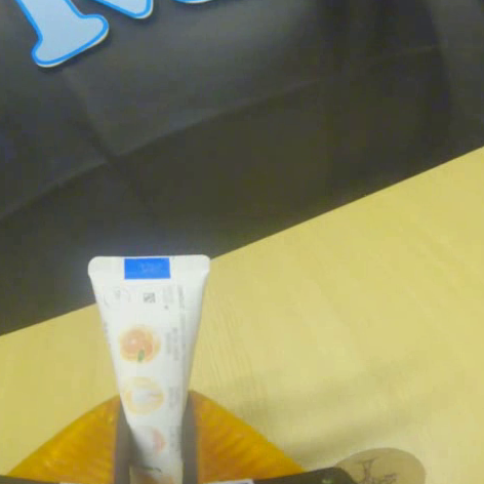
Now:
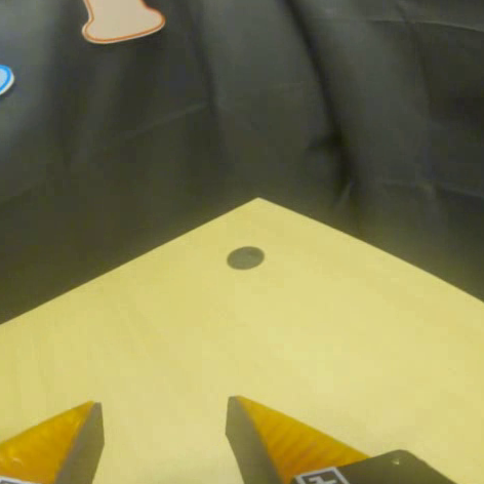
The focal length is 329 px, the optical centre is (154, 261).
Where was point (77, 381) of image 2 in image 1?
[399, 315]
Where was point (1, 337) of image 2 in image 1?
[257, 262]
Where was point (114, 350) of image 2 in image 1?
[428, 280]
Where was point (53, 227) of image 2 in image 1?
[313, 140]
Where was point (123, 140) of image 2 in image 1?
[380, 64]
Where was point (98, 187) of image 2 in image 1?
[359, 105]
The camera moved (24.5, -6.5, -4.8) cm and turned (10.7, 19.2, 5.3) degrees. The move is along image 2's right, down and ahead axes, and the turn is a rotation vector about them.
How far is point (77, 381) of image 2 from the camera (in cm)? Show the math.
Same point in image 1: (399, 315)
Lens distortion: too large to triangulate
Estimated depth ≈ 35.9 cm
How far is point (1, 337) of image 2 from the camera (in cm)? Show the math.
Same point in image 1: (257, 262)
Lens distortion: too large to triangulate
Estimated depth ≈ 48.5 cm
